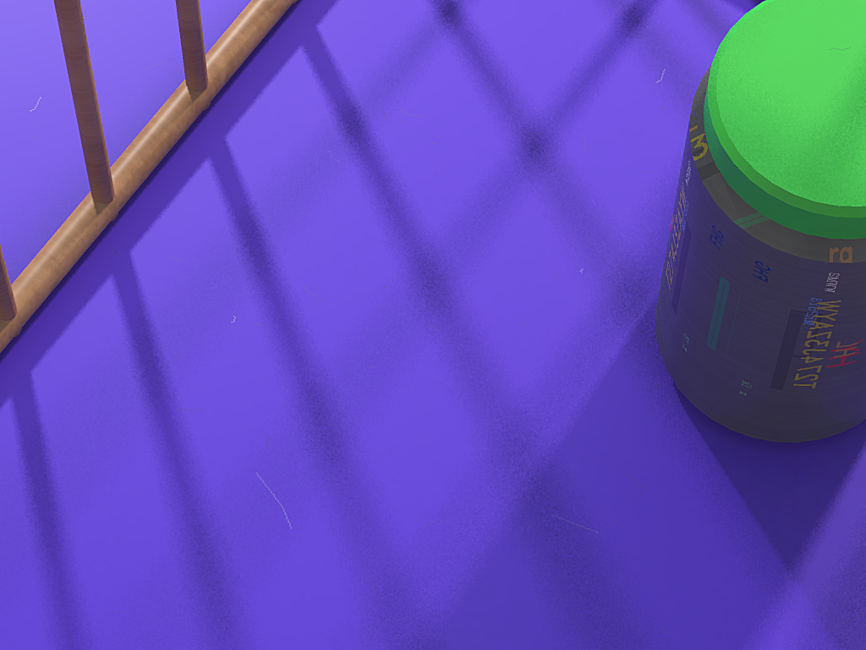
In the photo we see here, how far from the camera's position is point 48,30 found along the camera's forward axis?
2.886ft

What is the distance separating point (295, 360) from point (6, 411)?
83 mm

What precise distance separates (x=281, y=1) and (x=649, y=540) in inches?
7.91

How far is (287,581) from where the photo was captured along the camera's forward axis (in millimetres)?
801

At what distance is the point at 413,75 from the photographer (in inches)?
34.41

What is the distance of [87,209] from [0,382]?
5.6cm

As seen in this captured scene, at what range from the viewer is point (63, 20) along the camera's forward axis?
753 mm

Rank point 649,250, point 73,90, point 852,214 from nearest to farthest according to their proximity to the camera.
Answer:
point 852,214
point 73,90
point 649,250

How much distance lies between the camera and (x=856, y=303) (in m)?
0.739

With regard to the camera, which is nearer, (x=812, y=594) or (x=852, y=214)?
(x=852, y=214)

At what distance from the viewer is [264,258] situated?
0.846 m

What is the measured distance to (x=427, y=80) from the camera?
0.873 m

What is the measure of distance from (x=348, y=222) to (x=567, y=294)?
68 mm

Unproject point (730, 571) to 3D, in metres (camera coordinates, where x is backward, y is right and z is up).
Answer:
(-0.804, 0.082, -0.068)

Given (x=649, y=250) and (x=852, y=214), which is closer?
(x=852, y=214)

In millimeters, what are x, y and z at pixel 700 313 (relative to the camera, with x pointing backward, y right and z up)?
(-775, 72, 3)

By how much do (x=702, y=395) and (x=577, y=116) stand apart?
10.6 cm

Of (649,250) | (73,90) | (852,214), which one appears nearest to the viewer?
(852,214)

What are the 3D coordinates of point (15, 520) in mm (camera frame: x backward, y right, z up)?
(-808, -116, -54)

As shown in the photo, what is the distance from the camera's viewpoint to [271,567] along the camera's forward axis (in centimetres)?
80.3

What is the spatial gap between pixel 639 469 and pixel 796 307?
0.310 feet

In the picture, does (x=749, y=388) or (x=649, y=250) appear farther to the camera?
(x=649, y=250)

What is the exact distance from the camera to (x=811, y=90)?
2.350 feet
